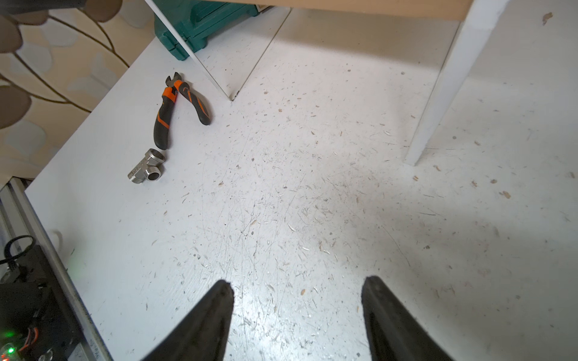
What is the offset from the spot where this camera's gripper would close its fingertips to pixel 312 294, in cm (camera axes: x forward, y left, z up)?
(11.4, -1.9, -6.3)

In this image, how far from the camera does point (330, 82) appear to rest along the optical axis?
294 mm

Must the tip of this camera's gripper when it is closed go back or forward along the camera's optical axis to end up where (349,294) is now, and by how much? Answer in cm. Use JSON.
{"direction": "forward", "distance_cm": 10.6}

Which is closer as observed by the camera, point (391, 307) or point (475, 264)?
point (391, 307)

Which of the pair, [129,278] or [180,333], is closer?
[180,333]

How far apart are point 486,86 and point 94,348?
556mm

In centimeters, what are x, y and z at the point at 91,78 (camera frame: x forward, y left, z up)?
(46.9, 47.1, 21.3)

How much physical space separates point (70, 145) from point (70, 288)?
0.28 metres

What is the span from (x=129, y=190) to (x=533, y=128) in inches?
20.87

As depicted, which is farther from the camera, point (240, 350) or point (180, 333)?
point (240, 350)

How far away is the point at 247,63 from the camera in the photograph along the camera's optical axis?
0.35m

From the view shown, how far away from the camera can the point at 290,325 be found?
0.20m

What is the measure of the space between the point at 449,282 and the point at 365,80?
240mm

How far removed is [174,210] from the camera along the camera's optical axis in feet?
0.95

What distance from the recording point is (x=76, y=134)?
42.5 centimetres

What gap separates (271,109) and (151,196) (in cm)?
22.2

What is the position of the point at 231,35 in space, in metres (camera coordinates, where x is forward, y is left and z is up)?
(0.397, 0.123, 0.259)

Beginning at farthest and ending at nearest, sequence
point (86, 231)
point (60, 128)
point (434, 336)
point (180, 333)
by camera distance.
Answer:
1. point (60, 128)
2. point (86, 231)
3. point (434, 336)
4. point (180, 333)

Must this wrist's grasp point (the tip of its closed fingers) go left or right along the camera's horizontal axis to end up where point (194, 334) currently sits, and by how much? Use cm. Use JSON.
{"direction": "left", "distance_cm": 3.7}

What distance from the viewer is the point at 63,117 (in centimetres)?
45.8

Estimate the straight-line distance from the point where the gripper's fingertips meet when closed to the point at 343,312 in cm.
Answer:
13.5

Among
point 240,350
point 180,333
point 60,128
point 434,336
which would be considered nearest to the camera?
point 180,333

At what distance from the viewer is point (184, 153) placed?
0.32 metres

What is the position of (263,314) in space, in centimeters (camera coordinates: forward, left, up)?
(21.5, 3.2, -13.7)

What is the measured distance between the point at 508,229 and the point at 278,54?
36.3cm

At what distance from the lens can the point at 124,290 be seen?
26.8cm

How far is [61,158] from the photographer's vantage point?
15.92 inches
